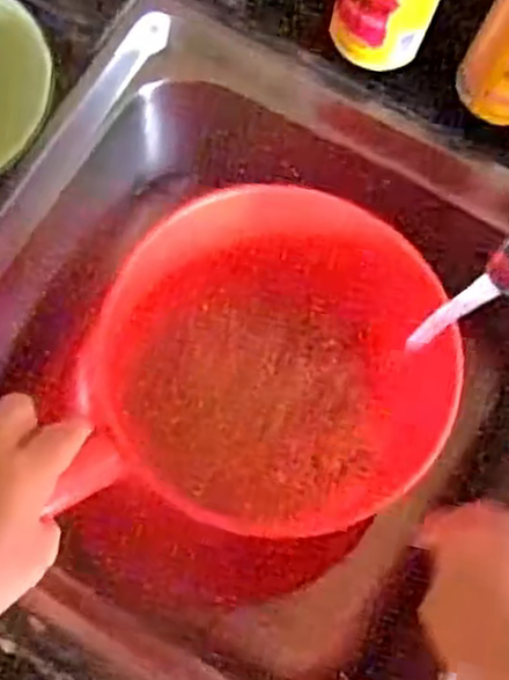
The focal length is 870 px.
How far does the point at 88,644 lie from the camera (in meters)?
0.532

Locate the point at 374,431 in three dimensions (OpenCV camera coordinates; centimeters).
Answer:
(7.6, 5.9, 58.0)

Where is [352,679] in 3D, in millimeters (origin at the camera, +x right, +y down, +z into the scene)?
(59, 212, 558)

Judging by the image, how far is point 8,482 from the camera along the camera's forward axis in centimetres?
41.4

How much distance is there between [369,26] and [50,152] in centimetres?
24.2

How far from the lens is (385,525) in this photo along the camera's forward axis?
0.566 m

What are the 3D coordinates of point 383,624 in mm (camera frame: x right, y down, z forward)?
(78, 178, 560)

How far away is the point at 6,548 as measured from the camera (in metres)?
0.407

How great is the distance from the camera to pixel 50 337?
72.6 centimetres

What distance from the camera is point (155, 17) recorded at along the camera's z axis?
66.2 cm

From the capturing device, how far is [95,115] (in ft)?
2.155

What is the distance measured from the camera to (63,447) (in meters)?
0.433

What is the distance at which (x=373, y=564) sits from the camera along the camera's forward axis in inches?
22.32
